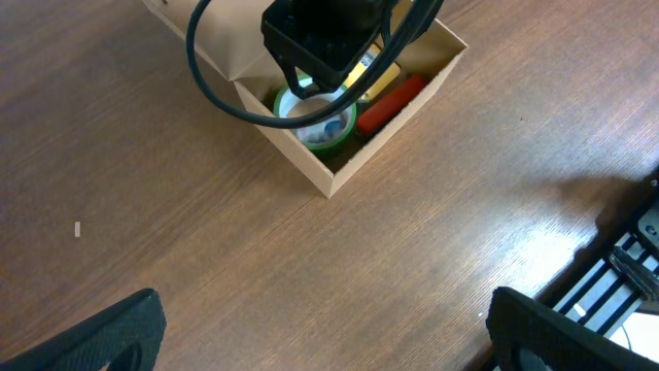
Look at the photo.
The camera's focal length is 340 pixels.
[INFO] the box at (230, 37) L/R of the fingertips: Left
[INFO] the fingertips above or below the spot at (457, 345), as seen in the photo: Above
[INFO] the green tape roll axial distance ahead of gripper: 29.6 centimeters
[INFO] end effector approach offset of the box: 29.0 centimeters
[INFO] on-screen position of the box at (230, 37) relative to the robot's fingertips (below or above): Above
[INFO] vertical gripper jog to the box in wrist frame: Up by 5.9 centimeters
